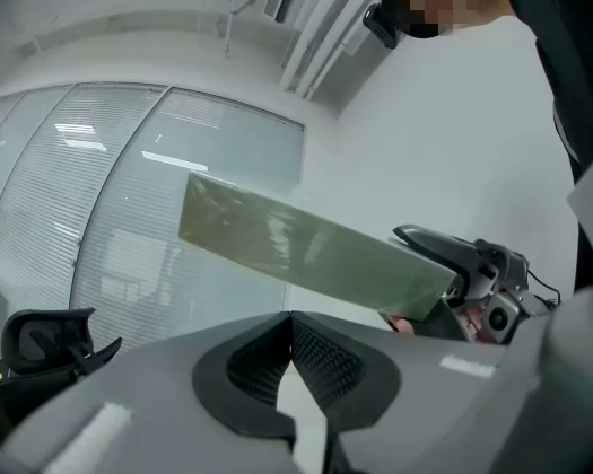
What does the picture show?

A fisheye view of a room where a gripper device on the right holds a long, shiny, pale green rectangular item, with an office chair and large windows with blinds behind.

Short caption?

Gripper holding a shiny greenish item

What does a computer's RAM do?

Temporarily stores data in use

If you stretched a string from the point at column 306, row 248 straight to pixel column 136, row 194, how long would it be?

99.7 cm

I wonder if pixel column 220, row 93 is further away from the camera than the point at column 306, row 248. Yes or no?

yes

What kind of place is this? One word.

Office

